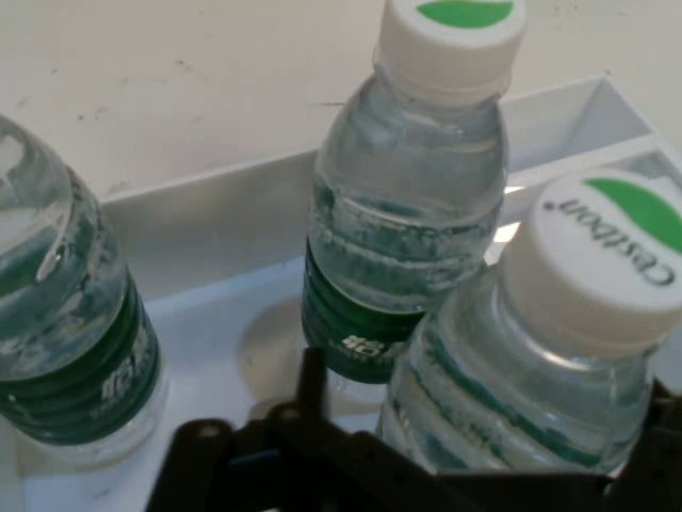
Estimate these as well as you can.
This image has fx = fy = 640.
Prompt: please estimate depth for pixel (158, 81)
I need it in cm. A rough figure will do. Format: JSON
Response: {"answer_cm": 40}

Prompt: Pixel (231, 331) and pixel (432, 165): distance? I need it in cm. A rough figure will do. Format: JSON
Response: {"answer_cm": 17}

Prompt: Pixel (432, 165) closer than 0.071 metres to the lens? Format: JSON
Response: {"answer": false}

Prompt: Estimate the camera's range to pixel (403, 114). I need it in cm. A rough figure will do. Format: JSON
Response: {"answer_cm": 16}

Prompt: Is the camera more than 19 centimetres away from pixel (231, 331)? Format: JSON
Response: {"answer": true}

